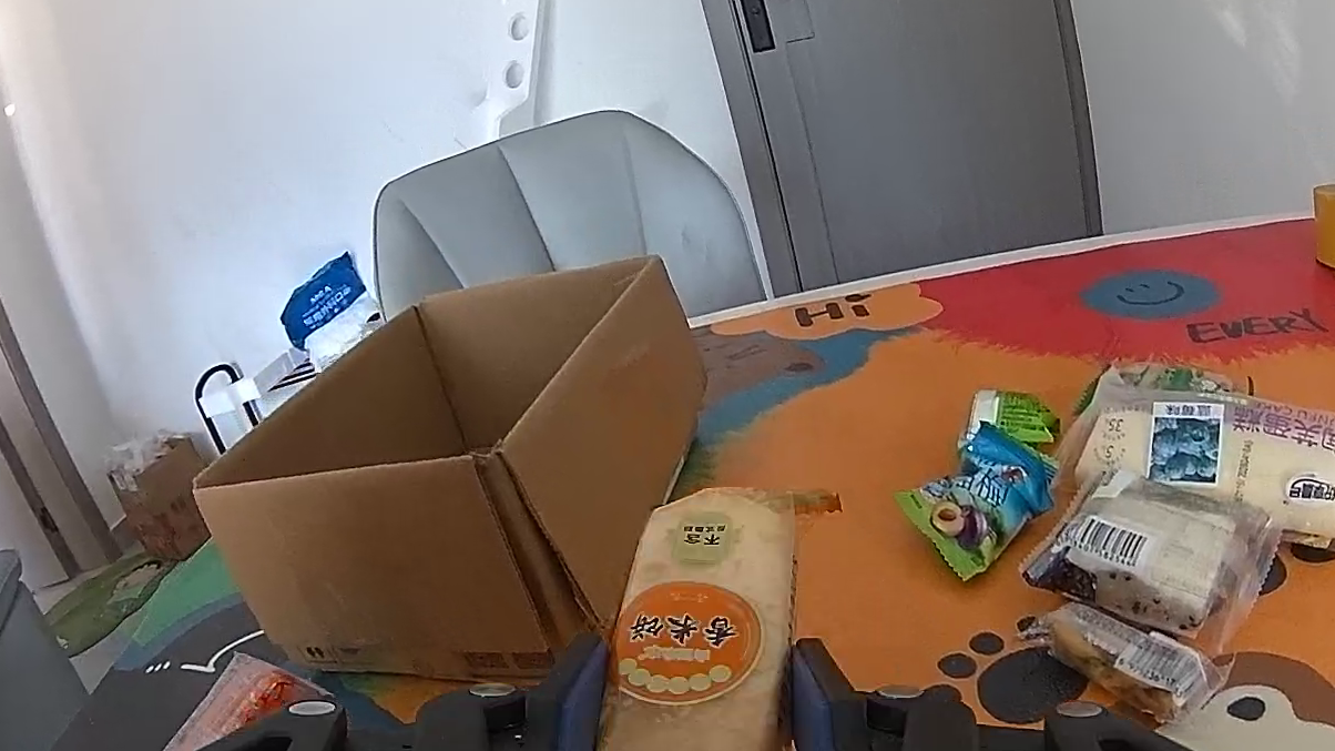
[request] How wide must the gripper open to fit around the round orange label at (685, 642)?
[reply] Maybe 0.025 m.
[request] When you look at this picture and think about how far things are from the camera, which would you say is nearer, the round orange label at (685, 642) or the cardboard box at (446, 507)?
[reply] The round orange label is nearer.
